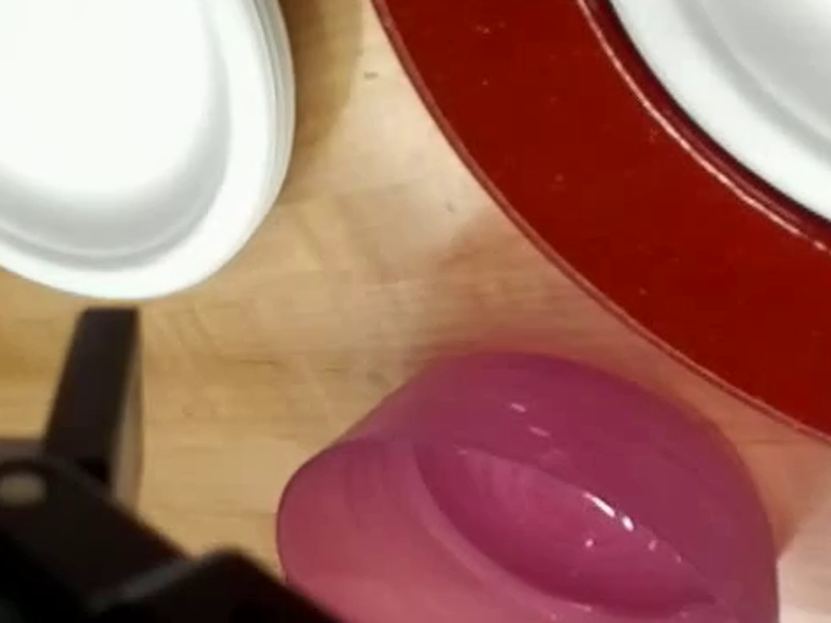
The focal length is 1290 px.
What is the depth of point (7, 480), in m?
0.113
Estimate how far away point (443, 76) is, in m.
0.238
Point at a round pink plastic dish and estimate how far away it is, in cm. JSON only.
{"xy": [528, 517], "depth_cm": 33.2}
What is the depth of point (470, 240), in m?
0.290
